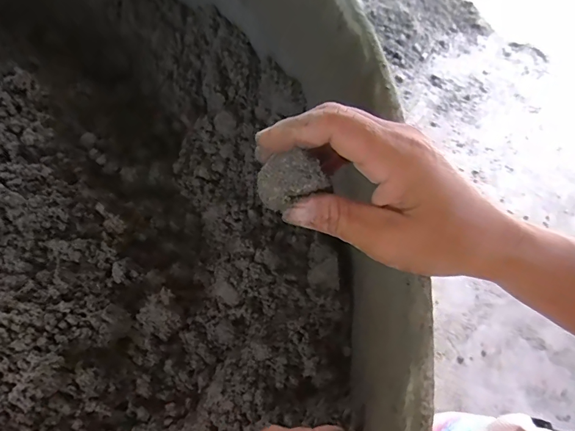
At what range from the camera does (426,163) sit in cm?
18.7

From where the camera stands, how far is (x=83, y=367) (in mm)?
394

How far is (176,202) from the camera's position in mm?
539

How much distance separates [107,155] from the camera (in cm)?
51.0

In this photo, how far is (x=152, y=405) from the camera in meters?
0.42

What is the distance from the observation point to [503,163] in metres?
1.63

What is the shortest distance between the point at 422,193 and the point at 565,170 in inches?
70.47

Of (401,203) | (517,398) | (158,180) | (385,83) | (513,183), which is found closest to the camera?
(401,203)

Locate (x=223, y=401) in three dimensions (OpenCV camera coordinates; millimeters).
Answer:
(-57, 165, 367)

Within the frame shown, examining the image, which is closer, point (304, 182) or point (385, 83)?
point (304, 182)

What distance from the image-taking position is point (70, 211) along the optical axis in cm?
45.0

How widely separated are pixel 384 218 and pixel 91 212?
1.240 ft

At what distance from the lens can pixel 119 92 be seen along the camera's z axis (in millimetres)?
646

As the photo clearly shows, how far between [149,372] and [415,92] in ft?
5.54

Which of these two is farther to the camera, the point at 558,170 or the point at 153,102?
the point at 558,170

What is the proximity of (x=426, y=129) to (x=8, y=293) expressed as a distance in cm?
162.4

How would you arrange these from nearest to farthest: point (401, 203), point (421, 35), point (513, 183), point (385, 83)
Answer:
1. point (401, 203)
2. point (385, 83)
3. point (513, 183)
4. point (421, 35)

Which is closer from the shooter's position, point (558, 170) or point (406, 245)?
point (406, 245)

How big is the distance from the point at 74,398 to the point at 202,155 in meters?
0.32

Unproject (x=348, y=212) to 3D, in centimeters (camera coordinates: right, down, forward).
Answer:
(3.0, -0.1, 20.4)

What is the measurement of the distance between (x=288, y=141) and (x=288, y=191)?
0.03m

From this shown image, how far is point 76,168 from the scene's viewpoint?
479 mm

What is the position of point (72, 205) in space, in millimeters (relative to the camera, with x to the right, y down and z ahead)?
(-236, -11, 453)
